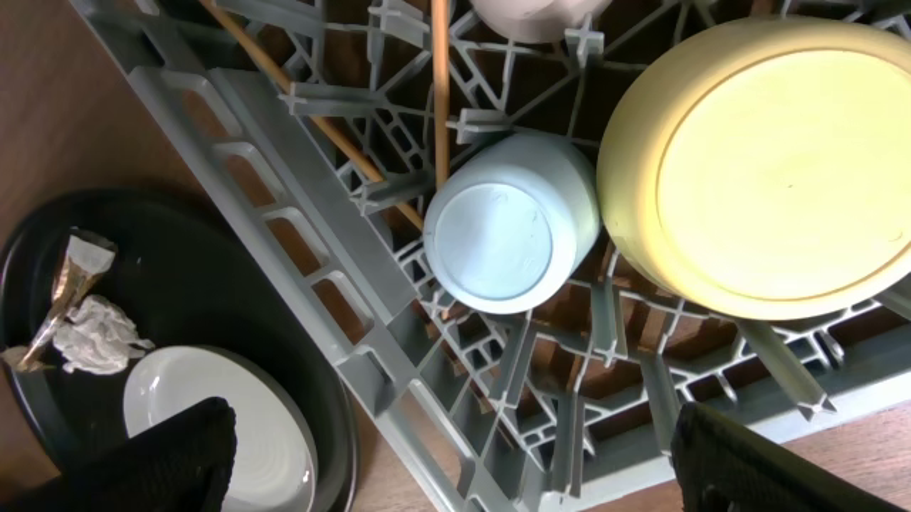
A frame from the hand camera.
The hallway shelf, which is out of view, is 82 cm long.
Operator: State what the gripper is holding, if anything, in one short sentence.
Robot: The gripper isn't holding anything.
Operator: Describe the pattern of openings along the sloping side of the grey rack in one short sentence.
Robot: The side has a row of rounded rectangular openings.
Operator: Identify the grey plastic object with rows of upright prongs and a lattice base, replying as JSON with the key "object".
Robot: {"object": "dish rack"}
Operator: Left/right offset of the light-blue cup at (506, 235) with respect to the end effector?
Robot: The off-center distance of the light-blue cup at (506, 235) from the gripper centerline is 19 millimetres right.
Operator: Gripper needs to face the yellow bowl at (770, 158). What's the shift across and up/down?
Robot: To center the yellow bowl at (770, 158) on the tool axis, the gripper moves 105 millimetres right and 37 millimetres up.
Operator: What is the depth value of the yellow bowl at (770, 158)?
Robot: The scene depth at the yellow bowl at (770, 158) is 151 millimetres.
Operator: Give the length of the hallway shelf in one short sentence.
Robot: The hallway shelf is 82 cm long.
